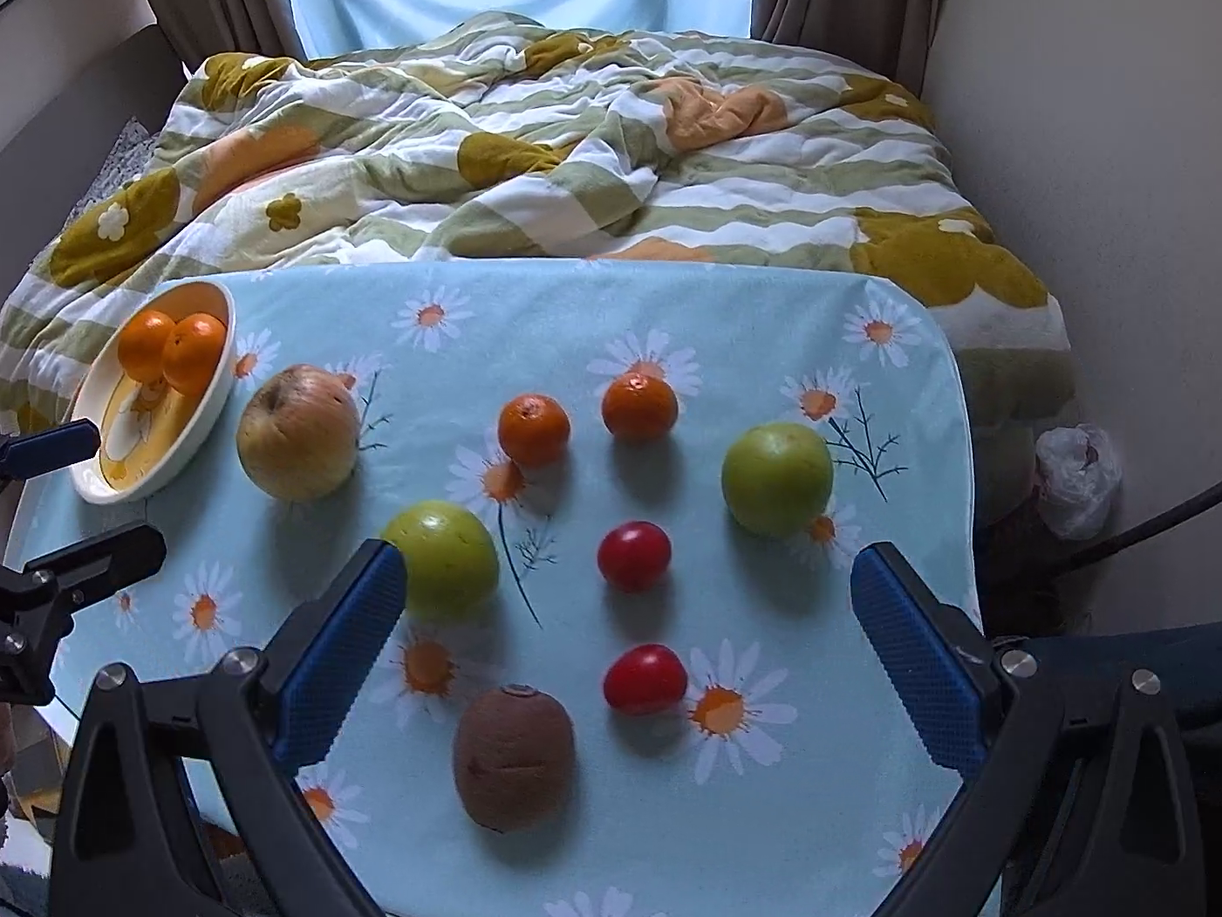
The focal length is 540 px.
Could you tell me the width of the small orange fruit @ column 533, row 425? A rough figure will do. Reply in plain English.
My estimate is 4 centimeters.
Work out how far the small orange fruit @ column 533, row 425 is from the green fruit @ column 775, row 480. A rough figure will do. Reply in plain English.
I get 12 centimeters.
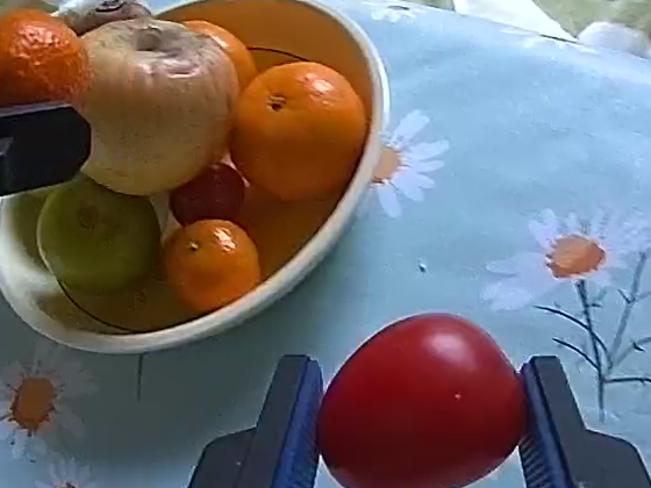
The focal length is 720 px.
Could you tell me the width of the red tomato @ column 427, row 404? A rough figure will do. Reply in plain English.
My estimate is 3 centimeters.
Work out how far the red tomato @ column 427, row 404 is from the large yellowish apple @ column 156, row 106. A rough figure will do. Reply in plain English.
I get 17 centimeters.
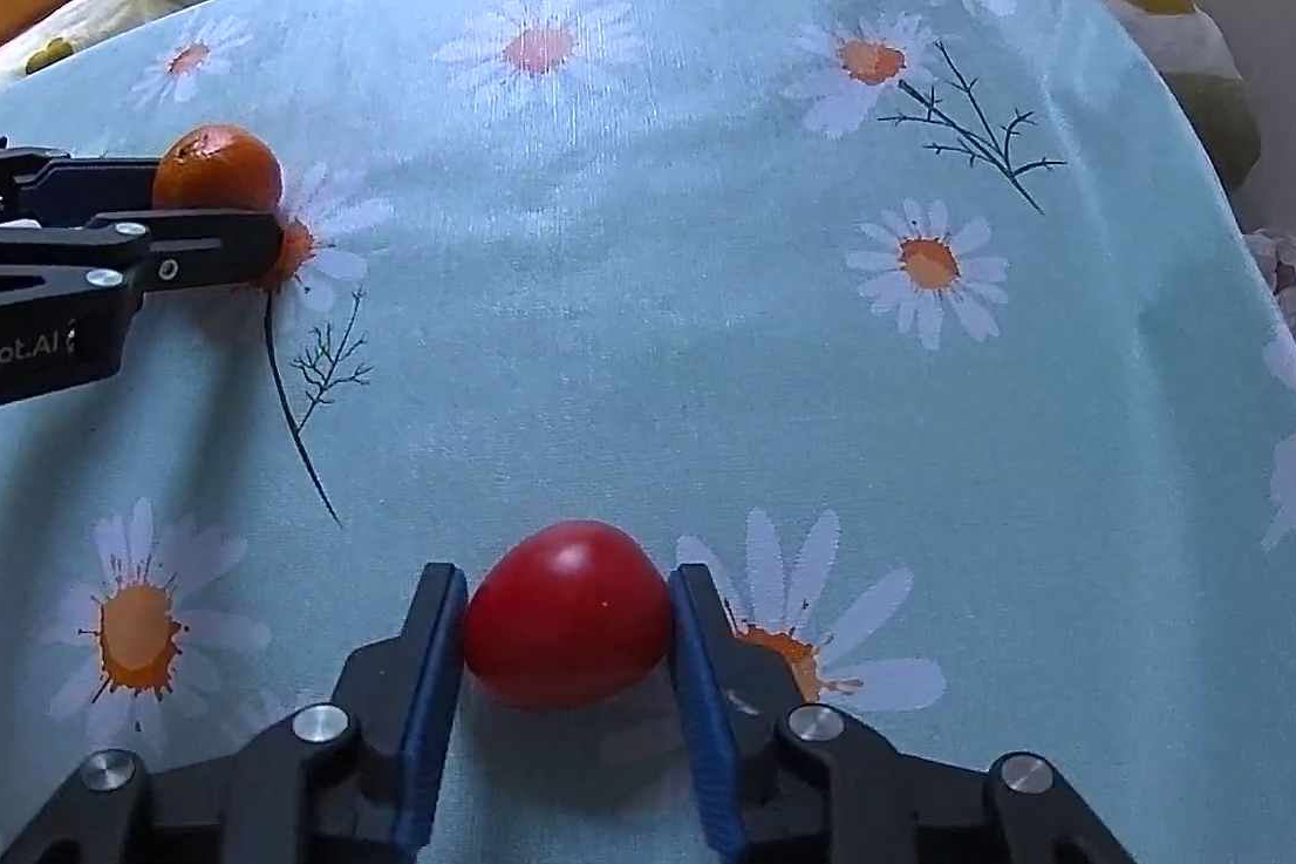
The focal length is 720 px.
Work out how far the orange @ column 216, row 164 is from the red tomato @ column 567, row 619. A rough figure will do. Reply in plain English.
I get 14 centimeters.
